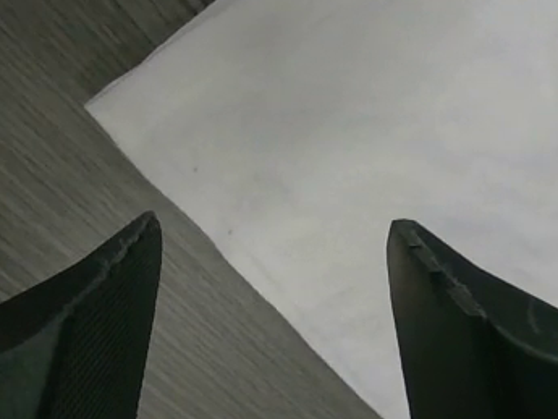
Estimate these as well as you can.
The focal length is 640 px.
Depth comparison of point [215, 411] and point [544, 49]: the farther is point [215, 411].
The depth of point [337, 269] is 23 centimeters.
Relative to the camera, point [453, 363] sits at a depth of 10 centimeters.
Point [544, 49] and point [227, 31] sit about 11 centimeters from each other.
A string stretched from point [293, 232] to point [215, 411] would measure 8 centimeters.
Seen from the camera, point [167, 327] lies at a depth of 23 centimeters.
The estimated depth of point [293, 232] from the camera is 22 centimeters.
